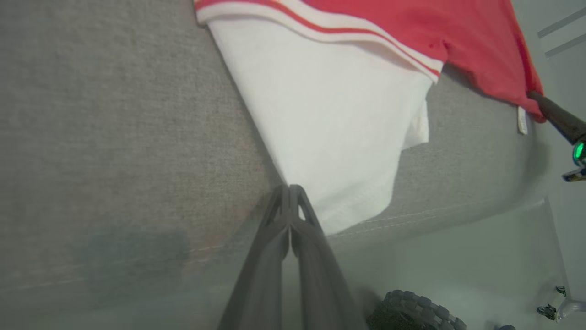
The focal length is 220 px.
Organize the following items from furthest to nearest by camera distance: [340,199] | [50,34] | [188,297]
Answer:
1. [340,199]
2. [188,297]
3. [50,34]

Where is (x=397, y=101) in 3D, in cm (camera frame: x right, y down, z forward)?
(6.6, -4.8, 14.1)

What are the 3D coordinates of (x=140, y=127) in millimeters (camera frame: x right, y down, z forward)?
(-59, -19, 85)

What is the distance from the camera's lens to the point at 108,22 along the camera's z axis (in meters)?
0.08

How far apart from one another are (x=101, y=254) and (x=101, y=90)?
60 mm

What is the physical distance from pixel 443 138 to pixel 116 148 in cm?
21.7

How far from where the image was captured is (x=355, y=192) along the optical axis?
13.0cm

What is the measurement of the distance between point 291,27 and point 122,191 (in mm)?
105

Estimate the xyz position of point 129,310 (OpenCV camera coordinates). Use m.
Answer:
(-0.065, 0.054, 0.086)

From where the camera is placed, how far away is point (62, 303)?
75 millimetres

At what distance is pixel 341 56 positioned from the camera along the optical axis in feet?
0.41

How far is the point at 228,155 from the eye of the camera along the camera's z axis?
0.10 meters

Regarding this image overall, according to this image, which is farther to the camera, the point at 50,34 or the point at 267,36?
the point at 267,36

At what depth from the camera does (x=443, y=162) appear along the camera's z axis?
18.9 cm

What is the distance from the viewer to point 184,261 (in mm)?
96

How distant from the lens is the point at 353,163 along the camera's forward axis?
13.0 cm

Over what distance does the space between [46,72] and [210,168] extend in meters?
0.06

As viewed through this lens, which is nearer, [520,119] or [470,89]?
[470,89]

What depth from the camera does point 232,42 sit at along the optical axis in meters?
0.10

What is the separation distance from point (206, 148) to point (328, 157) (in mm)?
63

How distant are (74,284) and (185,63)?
0.09 meters

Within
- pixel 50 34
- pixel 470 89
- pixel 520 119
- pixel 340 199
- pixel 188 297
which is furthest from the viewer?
pixel 520 119

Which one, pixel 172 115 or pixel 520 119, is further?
pixel 520 119
